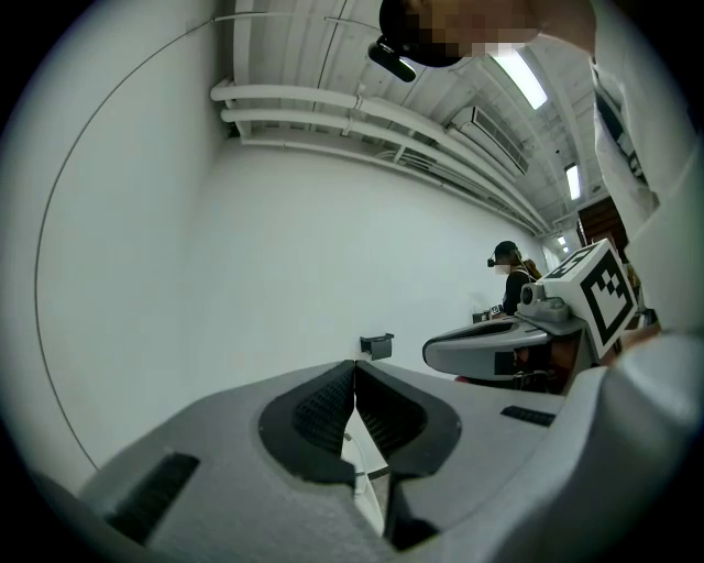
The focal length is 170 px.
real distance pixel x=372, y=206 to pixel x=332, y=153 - 24.4in
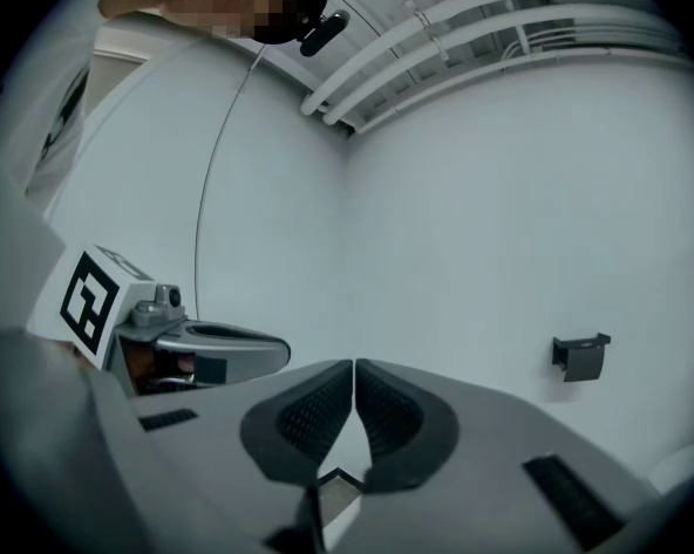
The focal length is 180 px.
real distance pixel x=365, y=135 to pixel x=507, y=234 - 50.8in
